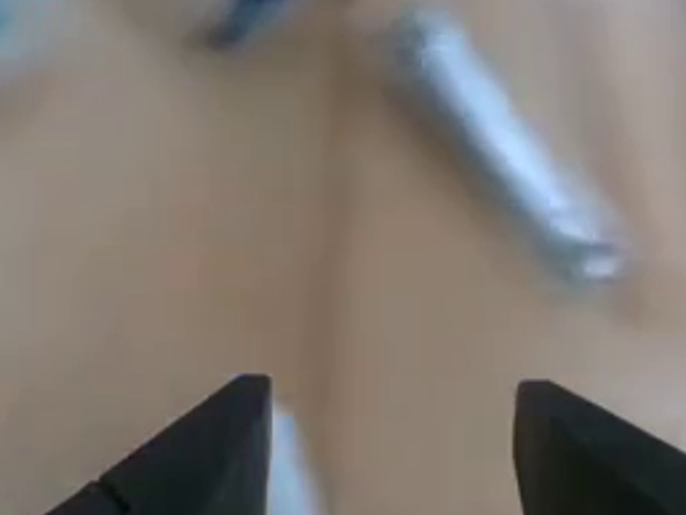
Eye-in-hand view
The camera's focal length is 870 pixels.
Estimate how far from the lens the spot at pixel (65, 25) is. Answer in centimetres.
approximately 18.1 centimetres
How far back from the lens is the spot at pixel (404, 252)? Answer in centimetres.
approximately 18.7 centimetres
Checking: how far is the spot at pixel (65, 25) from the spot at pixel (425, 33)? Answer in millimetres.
approximately 84 millimetres
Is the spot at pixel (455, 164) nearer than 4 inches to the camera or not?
no
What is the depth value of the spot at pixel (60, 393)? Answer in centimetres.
approximately 13.7 centimetres
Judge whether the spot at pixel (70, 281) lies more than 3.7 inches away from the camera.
yes
